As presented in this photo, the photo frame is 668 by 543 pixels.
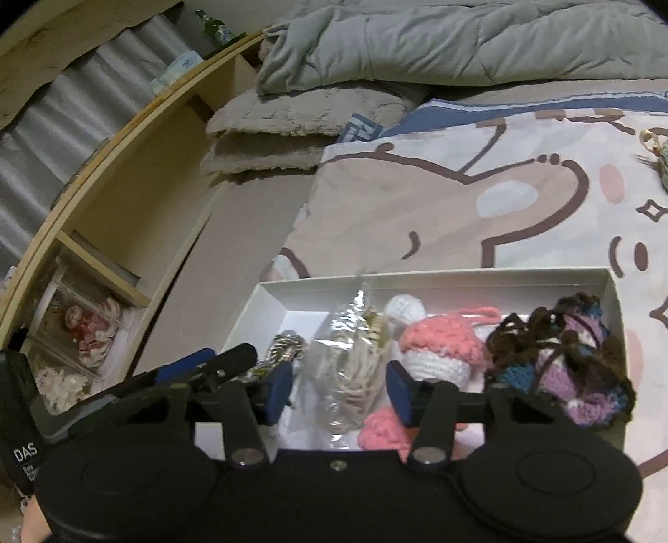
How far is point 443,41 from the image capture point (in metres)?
0.355

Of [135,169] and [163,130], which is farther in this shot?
[163,130]

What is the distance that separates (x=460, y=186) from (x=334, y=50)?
0.338 meters

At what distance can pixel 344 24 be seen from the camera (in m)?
0.396

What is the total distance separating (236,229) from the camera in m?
0.554

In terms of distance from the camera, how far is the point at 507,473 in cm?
4.6

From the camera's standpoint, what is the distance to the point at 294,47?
1.304 feet

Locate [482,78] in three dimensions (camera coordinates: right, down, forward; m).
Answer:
(0.235, -0.350, 0.387)

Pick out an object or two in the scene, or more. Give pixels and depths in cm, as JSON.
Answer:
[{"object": "shallow white box", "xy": [459, 278], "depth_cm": 19.9}]

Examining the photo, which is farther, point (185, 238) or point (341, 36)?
point (185, 238)

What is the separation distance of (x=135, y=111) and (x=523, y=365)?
1.141 meters

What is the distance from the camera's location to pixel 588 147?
8.45 inches

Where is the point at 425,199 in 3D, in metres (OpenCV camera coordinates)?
(0.094, -0.101, 0.325)

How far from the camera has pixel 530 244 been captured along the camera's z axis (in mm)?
224

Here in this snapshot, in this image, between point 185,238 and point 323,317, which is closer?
point 323,317

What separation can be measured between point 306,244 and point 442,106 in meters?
0.277

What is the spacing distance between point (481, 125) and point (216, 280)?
457 millimetres

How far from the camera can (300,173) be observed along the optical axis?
56.0 centimetres
